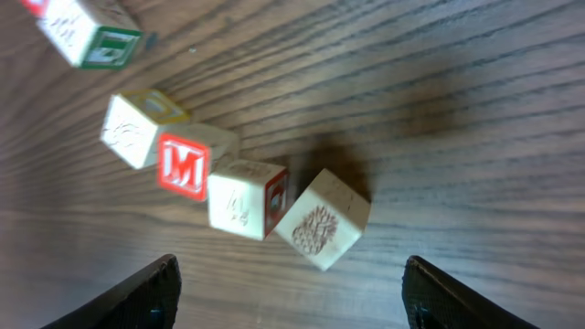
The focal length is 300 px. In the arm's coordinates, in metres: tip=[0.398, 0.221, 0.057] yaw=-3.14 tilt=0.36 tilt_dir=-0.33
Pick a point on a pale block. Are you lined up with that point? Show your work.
Pale block: pixel (143, 114)
Spot straight below the gripper: (318, 220)
Gap right in the picture ≈ -0.093 m
Gap up in the picture ≈ 0.039 m
Picture right, in the arm's axes = (cos(yaw), sin(yaw)) = (cos(-3.14), sin(-3.14)) = (-1.000, -0.002)
Picture up, in the arm's axes = (-sin(yaw), cos(yaw)) = (0.002, -1.000)
Move = gap right × picture right + gap up × picture up = -0.093 × (-1.000, -0.002) + 0.039 × (0.002, -1.000) = (0.093, -0.039) m
Target = tip + move = (0.398, 0.221) + (0.093, -0.039) = (0.491, 0.182) m
Length of the move = √(0.093² + (-0.039)²) = 0.101 m
Lined up (within 0.02 m)? 0.101 ≥ 0.02, so no
